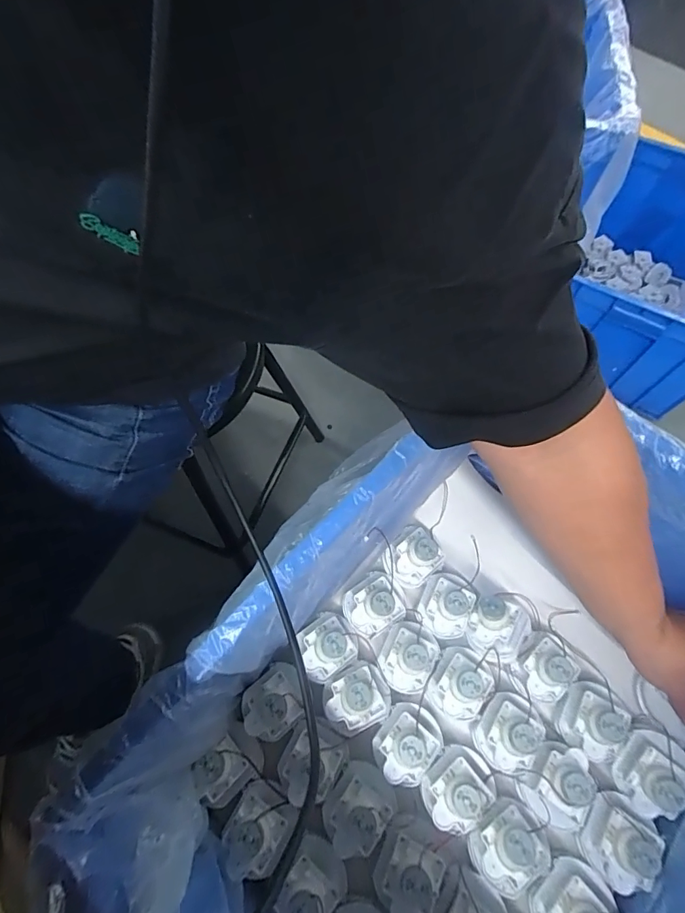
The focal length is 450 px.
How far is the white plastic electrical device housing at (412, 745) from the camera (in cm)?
43.3
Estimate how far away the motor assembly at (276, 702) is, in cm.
44.0
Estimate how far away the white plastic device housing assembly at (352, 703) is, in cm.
44.8
